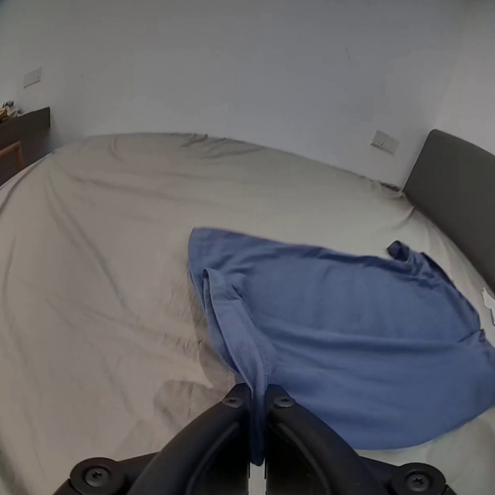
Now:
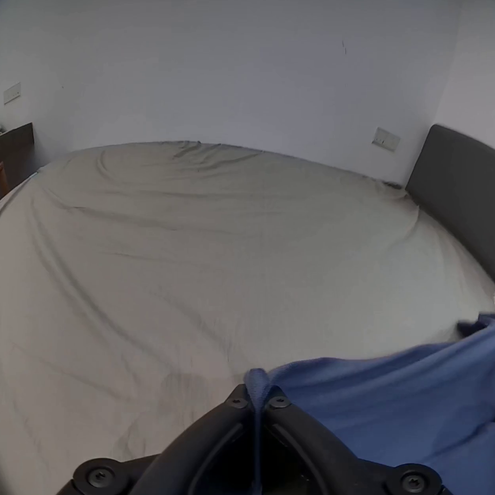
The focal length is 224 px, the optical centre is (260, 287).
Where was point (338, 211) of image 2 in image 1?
[329, 200]
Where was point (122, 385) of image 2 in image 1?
[115, 310]
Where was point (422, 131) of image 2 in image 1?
[421, 136]
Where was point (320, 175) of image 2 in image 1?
[318, 171]
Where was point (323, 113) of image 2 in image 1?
[325, 115]
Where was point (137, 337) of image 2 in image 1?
[135, 275]
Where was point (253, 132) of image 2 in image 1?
[257, 129]
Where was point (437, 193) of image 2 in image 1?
[433, 195]
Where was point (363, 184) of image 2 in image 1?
[360, 182]
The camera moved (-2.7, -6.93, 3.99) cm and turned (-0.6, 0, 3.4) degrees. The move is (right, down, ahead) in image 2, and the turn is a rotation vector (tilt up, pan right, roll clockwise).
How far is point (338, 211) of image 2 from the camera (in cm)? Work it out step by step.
Same point in image 1: (329, 200)
Lens distortion: too large to triangulate
Depth ≈ 60.4 cm
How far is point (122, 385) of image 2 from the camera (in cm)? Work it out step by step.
Same point in image 1: (115, 310)
Lens distortion: too large to triangulate
Depth ≈ 19.8 cm
